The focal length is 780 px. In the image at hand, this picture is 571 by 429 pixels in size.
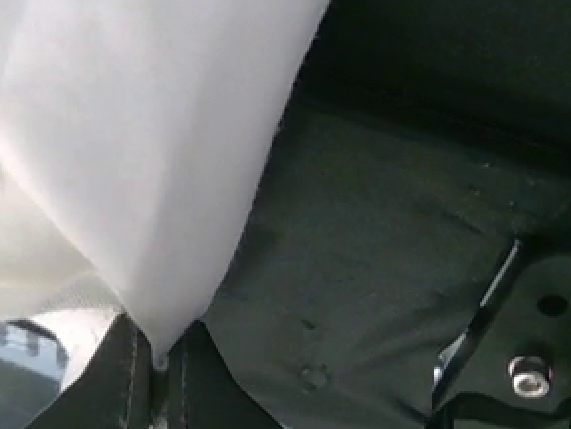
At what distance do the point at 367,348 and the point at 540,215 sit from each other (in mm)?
59

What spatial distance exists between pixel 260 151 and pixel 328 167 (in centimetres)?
4.0

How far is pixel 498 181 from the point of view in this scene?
0.570 ft

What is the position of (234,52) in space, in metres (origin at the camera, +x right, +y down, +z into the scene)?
(-0.009, -0.028, 0.134)

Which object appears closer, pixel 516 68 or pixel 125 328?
pixel 125 328

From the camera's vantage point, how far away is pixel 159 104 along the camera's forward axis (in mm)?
134

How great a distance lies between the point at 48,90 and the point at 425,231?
0.092 m

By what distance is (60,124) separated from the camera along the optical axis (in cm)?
13.5

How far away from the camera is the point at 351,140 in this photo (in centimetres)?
17.6

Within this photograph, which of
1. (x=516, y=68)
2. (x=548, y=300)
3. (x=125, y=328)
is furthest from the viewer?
(x=548, y=300)

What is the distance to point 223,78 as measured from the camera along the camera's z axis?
0.135 m

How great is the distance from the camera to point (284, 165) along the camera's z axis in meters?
0.183

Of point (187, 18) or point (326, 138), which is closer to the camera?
point (187, 18)

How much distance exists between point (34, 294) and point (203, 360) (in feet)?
0.158

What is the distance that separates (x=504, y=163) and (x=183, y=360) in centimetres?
9.0

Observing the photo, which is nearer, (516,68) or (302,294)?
(516,68)

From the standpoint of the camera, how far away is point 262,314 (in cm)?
21.0

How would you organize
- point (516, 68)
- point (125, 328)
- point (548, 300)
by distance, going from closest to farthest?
1. point (125, 328)
2. point (516, 68)
3. point (548, 300)

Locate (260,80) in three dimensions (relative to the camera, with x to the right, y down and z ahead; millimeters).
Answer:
(-5, -23, 137)

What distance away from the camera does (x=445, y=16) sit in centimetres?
15.9

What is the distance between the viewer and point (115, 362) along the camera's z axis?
11.1 centimetres

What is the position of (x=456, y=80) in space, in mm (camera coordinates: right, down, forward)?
(35, -27, 166)

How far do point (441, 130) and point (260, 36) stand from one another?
5.4 centimetres
